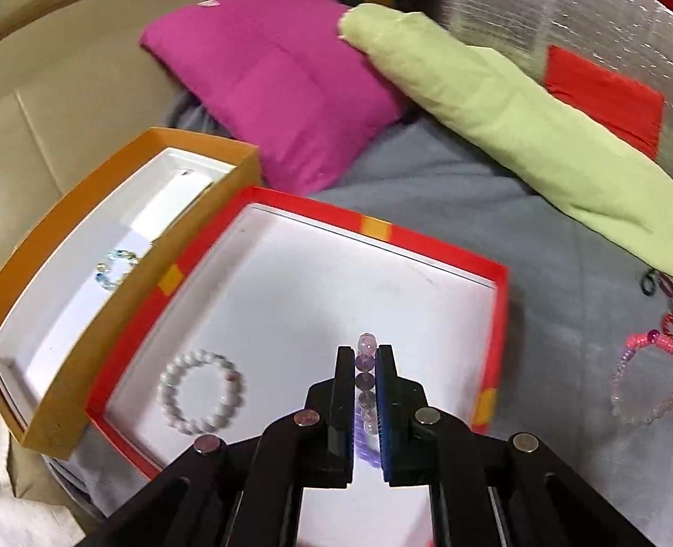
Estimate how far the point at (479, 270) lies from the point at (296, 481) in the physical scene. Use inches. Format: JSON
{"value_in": 10.0}
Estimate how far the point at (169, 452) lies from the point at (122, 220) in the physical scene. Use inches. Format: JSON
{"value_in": 10.7}
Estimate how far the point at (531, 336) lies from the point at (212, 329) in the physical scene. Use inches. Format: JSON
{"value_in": 11.1}
